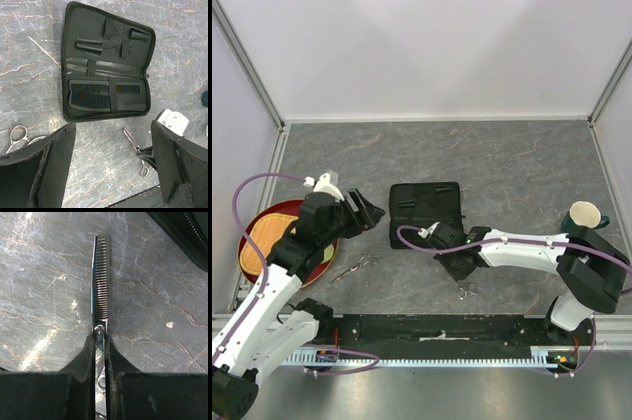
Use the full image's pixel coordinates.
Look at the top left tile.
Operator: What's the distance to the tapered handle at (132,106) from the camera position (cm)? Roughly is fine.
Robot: About 39 cm.
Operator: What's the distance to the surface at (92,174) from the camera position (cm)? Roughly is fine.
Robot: About 35 cm.
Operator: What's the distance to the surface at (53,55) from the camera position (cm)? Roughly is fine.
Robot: About 31 cm.
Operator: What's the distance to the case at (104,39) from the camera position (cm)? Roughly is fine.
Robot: About 34 cm.
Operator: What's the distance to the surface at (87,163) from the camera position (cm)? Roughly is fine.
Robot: About 34 cm.
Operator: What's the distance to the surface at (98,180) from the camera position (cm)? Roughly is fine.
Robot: About 36 cm.
